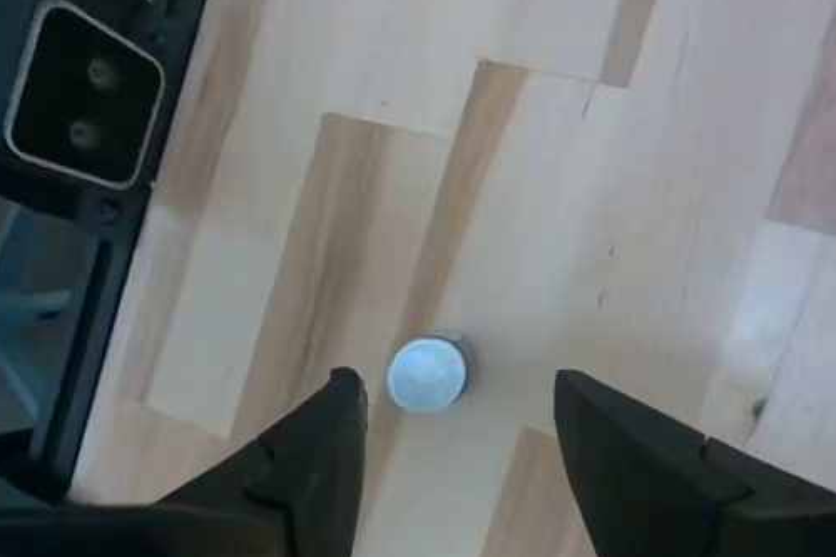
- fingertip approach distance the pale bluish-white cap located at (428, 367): 1.7cm
